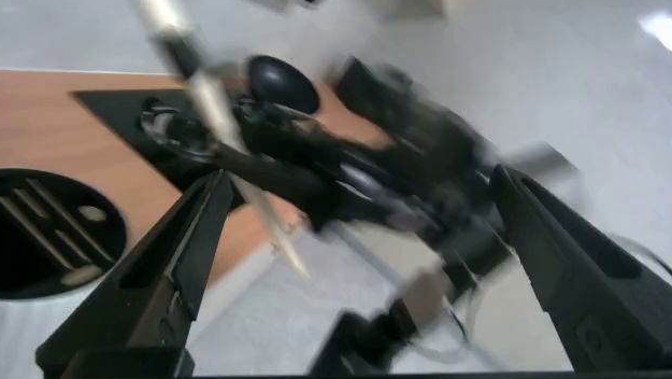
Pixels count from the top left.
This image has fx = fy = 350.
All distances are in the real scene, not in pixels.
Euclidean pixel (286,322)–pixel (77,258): 145 centimeters
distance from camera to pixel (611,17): 160 centimeters
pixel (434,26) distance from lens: 186 centimeters
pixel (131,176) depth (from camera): 68 centimeters
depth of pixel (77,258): 28 centimeters
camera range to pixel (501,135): 189 centimeters
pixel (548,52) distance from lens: 172 centimeters
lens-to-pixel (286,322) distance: 162 centimeters
